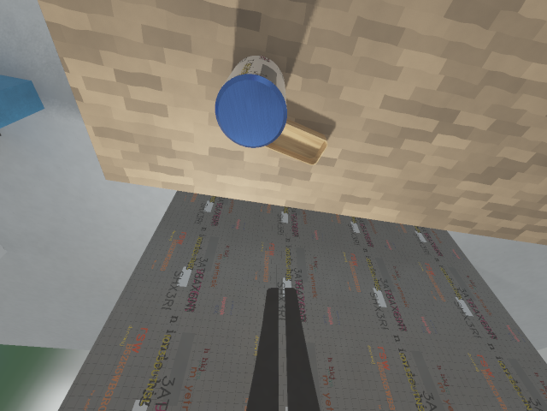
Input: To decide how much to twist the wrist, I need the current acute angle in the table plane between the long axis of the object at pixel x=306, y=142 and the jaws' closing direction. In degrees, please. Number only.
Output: 25
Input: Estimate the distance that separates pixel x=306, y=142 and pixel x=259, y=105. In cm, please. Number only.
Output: 15.6
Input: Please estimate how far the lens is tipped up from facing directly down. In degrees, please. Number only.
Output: 42
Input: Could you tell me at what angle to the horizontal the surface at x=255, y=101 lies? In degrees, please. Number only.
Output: 0
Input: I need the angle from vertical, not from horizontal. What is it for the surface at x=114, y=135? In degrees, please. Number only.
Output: 90
